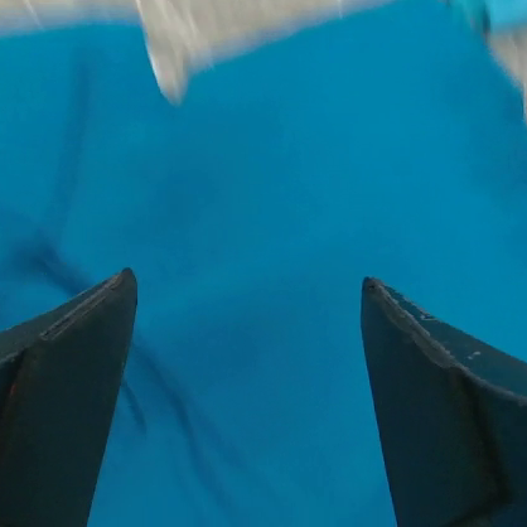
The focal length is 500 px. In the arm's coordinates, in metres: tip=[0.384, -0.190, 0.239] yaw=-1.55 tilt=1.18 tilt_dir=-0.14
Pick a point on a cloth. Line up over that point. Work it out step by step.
Cloth: pixel (359, 148)
Going straight down, the gripper lands at: (142, 329)
Gap right in the image ≈ 0.182 m
Gap up in the image ≈ 0.171 m
Image right, in the arm's axes = (cos(yaw), sin(yaw)) = (cos(-1.55), sin(-1.55)) = (0.021, -1.000)
Image up, in the arm's axes = (-sin(yaw), cos(yaw)) = (1.000, 0.021)
Move = gap right * image right + gap up * image up = 0.182 * (0.021, -1.000) + 0.171 * (1.000, 0.021) = (0.175, -0.178) m
Goal = tip + move = (0.384, -0.190) + (0.175, -0.178) = (0.559, -0.368) m
Distance to move = sqrt(0.175^2 + (-0.178)^2) = 0.250 m
Already lined up (within 0.02 m)? 0.250 >= 0.02, so no
